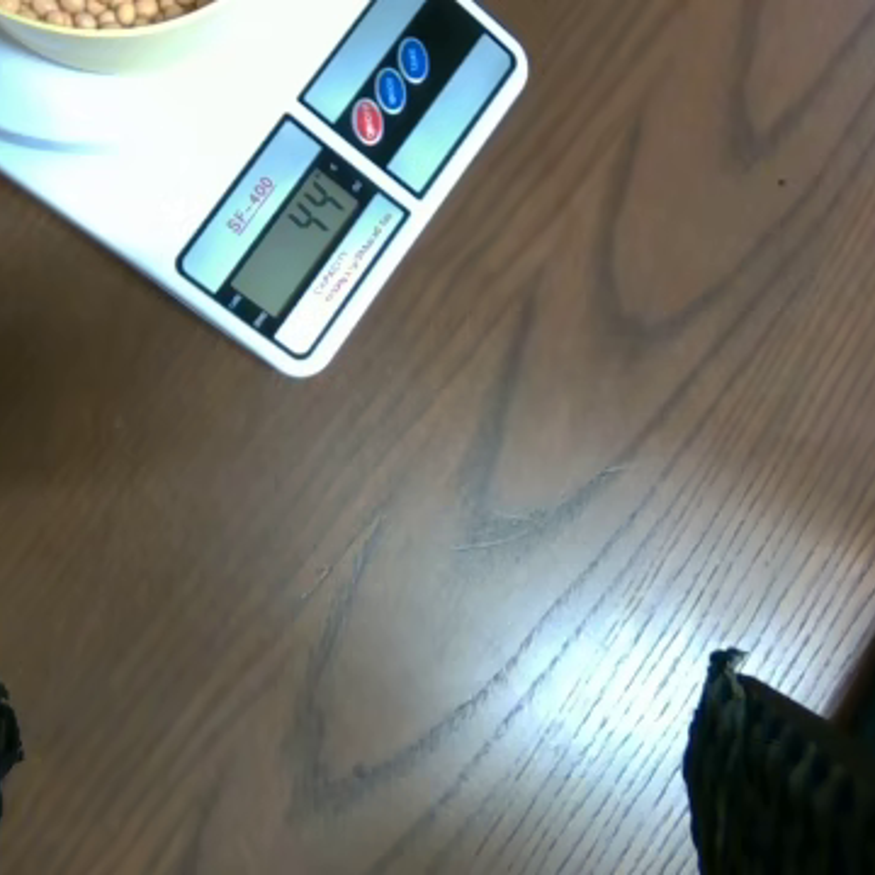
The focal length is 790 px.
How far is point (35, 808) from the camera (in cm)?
27.1
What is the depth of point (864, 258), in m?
0.33
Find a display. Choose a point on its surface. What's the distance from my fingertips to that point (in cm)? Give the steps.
Where the fingertips would meet: at (350, 717), depth ≈ 9.5 cm
Display: at (300, 234), depth ≈ 27.5 cm
Ahead = object depth − fingertip depth = 27.5 − 9.5 = 18.0 cm
Right of the fingertips ≈ -1.9 cm
Down from the fingertips ≈ -10.5 cm
Straight-line distance = √(ahead² + right² + down²) = √(18.0² + (-1.9)² + (-10.5)²) = 20.9 cm
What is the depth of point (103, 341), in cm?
28.3
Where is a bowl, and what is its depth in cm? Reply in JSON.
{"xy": [134, 49], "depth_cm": 22.3}
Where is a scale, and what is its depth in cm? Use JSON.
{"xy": [258, 166], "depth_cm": 27.1}
